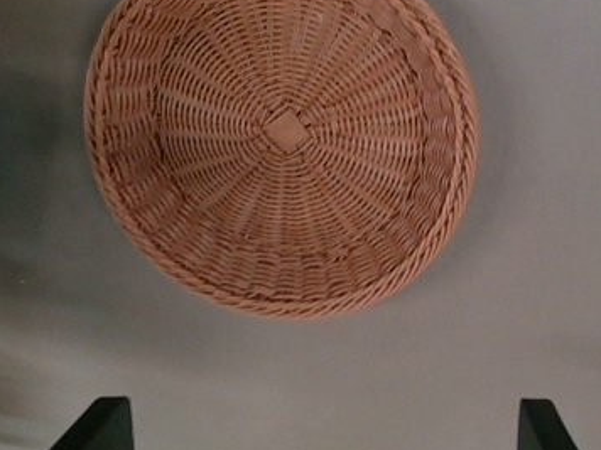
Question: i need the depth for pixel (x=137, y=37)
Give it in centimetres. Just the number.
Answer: 49.3

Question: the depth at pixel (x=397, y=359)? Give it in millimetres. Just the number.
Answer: 603

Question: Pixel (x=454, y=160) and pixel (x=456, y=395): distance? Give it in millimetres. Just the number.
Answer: 250

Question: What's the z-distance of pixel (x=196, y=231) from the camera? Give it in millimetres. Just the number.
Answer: 564

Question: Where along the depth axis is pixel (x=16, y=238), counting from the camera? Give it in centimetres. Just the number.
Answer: 63.0

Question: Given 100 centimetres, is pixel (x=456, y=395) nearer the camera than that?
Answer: yes

